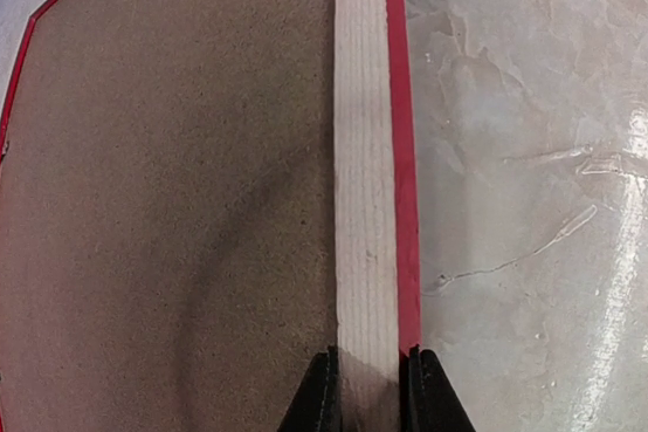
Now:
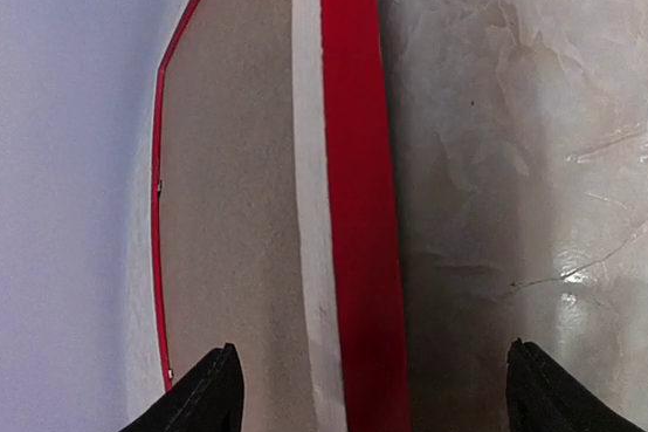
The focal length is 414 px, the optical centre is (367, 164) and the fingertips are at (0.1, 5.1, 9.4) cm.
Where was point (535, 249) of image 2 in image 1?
[465, 243]
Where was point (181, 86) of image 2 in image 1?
[73, 35]
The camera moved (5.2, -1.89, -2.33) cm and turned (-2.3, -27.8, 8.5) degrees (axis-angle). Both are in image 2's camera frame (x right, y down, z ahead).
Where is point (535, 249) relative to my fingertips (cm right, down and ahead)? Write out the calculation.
Match in image 1: (465, 243)
Lens distortion: large, but it mostly cancels out here
Corrected for the turn = (465, 243) rotated by (2.3, 27.8, -8.5) degrees = (740, 209)
Disparity in x = 740 - 535 = 205 px
Pixels from centre = 740 - 367 = 373 px
Depth = (focal length * move right - pixels from centre * move ahead) / disparity = (414 * 5.2 - 373 * (-2.33)) / 205 = (2152.8 - (-869.09)) / 205 = 3021.89 / 205 = 14.7 cm
Right of the camera ≈ 6.4 cm
Down from the camera ≈ 3.2 cm
From the fingertips = (right, down, depth) - fingertips = (6.4, 3.2, 14.7) - (0.1, 5.1, 9.4) = (6.3, -1.9, 5.3) cm
Would closing now pinch that exact spot? no
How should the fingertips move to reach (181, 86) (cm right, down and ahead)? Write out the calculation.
Match in image 1: (73, 35)
Lens distortion: too large to triangulate
Depth by eye ≈ 28.8 cm
Right of the camera ≈ -14.0 cm
Down from the camera ≈ -6.0 cm
From the fingertips = (right, down, depth) - fingertips = (-14.0, -6.0, 28.8) - (0.1, 5.1, 9.4) = (-14.1, -11.1, 19.4) cm
Would closing now pinch that exact spot? no
